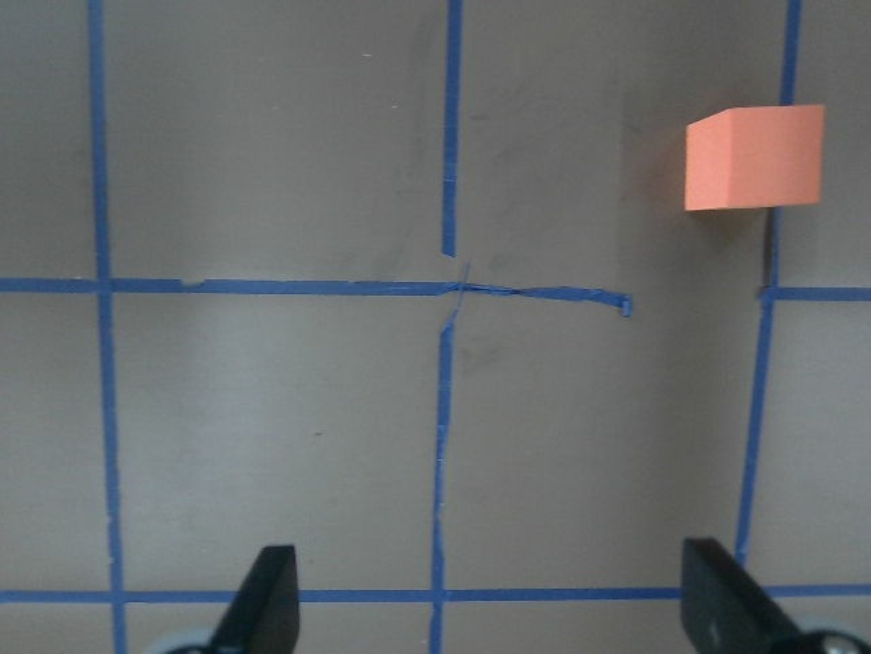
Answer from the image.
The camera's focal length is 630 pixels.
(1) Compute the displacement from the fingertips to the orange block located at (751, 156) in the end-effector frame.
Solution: Right 7.1 inches, up 5.5 inches, forward 9.8 inches.
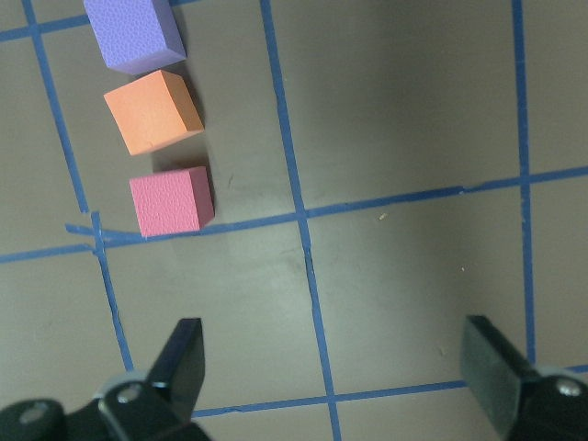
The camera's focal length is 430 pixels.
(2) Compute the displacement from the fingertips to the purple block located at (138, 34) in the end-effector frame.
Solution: Left 6.3 inches, up 6.0 inches, forward 9.7 inches.
